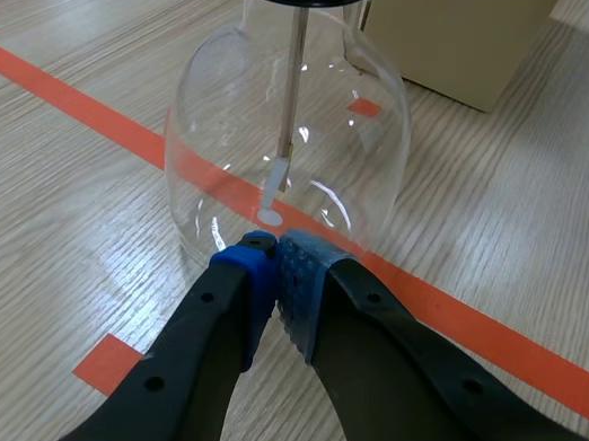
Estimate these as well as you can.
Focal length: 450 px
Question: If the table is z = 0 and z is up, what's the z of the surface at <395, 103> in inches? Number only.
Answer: 3.0

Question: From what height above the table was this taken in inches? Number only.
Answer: 6.5

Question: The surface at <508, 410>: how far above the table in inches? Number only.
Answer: 4.1

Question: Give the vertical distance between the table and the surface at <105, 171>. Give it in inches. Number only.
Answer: 0.0

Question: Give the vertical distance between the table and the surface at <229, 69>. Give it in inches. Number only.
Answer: 3.5

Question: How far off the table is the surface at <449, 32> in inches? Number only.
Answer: 1.6

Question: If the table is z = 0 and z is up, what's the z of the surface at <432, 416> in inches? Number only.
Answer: 3.8

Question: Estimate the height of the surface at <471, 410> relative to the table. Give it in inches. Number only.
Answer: 4.1

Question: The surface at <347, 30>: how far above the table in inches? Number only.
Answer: 4.2

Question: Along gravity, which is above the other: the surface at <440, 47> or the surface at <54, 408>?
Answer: surface at <440, 47>

